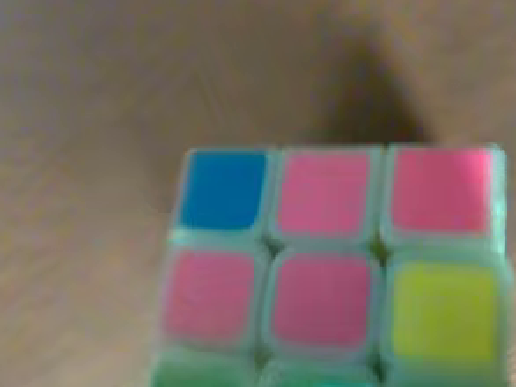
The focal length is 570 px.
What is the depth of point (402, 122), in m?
0.140
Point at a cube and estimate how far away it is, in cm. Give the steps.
Pixel: (328, 185)
Edge pixels: (275, 196), (375, 196)
Span in the image = 375 - 275 = 100 px
Actual span: about 1.6 cm
Depth = focal length * actual span / span in the image = 570 * 1.6 / 100 = 9.1 cm
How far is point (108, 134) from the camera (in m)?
0.174
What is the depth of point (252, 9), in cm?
14.6
